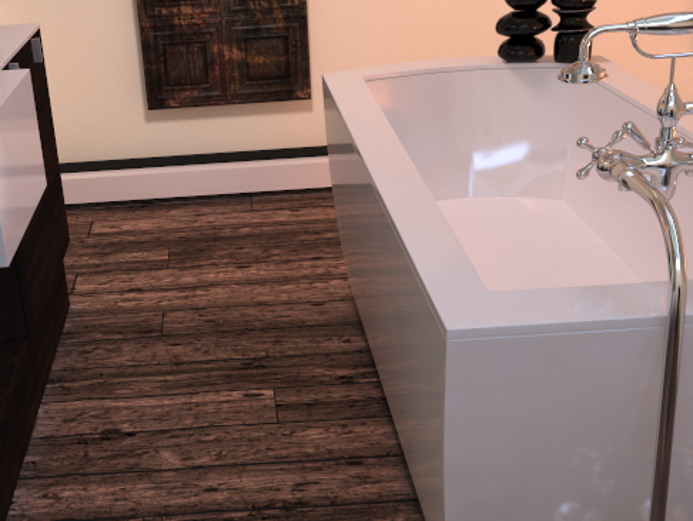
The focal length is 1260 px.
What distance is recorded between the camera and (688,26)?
6.26 ft

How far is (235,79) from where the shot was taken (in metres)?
5.00

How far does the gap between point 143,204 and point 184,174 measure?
0.67 feet

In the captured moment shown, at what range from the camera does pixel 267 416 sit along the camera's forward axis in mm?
3047

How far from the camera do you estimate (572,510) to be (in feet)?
6.52

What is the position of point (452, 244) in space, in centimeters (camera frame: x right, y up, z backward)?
(17, 2, -211)

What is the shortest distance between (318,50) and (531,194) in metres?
1.60

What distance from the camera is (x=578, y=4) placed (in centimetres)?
360

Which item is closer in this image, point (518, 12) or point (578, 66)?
point (578, 66)

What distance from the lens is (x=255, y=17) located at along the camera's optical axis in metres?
4.93

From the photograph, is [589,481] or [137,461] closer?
[589,481]

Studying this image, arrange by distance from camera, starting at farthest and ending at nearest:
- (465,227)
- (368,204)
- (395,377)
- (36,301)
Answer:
(465,227) > (36,301) > (368,204) > (395,377)

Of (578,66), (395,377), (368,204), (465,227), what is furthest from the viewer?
(465,227)

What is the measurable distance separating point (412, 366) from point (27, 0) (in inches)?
128

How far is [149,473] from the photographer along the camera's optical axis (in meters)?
2.78

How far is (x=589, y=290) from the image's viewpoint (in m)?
1.88

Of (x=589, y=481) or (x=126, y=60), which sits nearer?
(x=589, y=481)

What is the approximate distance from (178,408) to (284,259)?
1201 millimetres

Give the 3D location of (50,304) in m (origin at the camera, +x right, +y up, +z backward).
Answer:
(-0.82, -0.12, -3.46)

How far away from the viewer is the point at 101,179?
489 cm

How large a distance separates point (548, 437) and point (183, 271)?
2411mm

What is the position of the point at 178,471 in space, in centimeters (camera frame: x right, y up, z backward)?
(-37, -47, -278)

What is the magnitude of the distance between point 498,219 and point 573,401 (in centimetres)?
173
